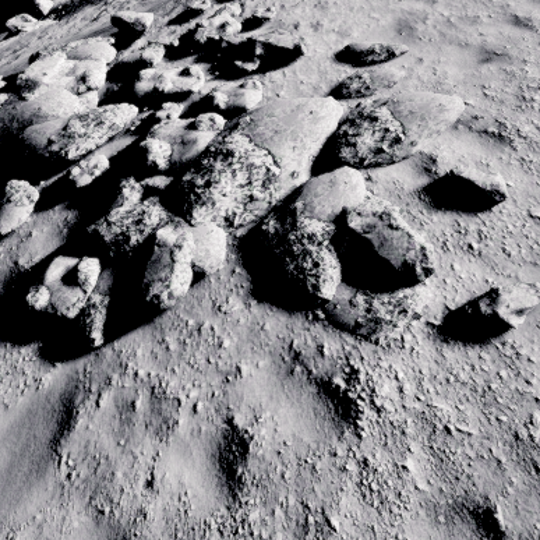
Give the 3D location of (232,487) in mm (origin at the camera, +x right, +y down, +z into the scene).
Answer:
(-303, 1814, 3959)

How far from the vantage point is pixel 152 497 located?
161 inches

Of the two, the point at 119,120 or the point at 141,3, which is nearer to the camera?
the point at 119,120

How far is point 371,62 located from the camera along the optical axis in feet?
24.3

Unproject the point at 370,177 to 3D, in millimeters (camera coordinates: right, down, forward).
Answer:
(1331, -1225, 5719)

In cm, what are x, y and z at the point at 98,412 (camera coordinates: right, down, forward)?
(-173, 142, 480)

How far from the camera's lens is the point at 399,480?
361cm

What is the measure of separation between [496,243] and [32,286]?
5.59 meters

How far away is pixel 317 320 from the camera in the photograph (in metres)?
4.63

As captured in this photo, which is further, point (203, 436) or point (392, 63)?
point (392, 63)

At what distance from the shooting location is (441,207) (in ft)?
17.0

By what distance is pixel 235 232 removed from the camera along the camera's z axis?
572 centimetres

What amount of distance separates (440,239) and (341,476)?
2676 mm

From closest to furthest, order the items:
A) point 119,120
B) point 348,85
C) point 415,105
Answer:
point 415,105, point 348,85, point 119,120

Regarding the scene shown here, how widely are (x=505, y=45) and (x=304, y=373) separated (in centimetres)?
650

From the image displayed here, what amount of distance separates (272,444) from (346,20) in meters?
8.31

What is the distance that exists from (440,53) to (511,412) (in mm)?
6126

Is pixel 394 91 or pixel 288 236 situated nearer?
pixel 288 236

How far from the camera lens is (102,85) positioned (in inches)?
336

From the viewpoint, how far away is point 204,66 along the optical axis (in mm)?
8691

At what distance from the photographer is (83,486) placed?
14.2 feet

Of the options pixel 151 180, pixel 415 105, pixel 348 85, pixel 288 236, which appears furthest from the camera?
pixel 348 85

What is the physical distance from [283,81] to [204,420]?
5866 millimetres
